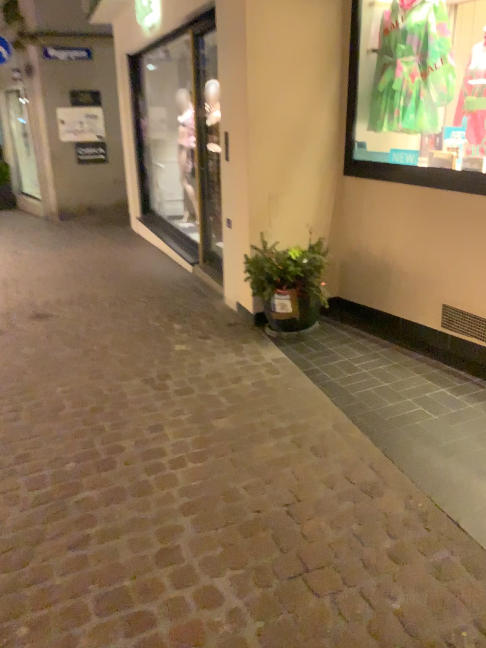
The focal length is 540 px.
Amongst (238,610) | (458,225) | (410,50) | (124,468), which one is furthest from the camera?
(410,50)

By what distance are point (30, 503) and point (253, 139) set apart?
2554mm

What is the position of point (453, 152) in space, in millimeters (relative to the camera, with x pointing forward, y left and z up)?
(3186, -1247, 975)

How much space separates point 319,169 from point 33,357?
2.34 meters

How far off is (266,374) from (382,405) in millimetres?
723

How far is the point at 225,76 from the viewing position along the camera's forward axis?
346 centimetres

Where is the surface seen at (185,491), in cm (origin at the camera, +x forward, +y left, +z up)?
(212, 22, -68)

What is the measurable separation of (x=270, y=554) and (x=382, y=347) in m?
1.85

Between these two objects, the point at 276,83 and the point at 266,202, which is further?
the point at 266,202

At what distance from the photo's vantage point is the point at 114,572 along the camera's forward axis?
1.73 meters

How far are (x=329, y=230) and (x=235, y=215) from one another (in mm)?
711

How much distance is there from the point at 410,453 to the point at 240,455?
2.34ft

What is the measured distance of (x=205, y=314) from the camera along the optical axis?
4289 mm

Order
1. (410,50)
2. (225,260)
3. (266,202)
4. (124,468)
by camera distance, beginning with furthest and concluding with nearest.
(225,260) > (266,202) > (410,50) > (124,468)

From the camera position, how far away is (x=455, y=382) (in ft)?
9.11

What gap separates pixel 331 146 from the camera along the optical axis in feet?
12.2

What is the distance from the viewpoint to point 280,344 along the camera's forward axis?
3.55 meters

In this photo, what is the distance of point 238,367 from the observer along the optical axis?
10.6ft

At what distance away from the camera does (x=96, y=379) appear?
10.4 ft

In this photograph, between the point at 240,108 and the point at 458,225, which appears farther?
the point at 240,108

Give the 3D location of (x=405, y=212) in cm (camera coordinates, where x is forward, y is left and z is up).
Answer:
(328, -99, 63)

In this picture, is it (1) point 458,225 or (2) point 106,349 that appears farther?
(2) point 106,349

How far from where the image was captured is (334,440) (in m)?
2.40
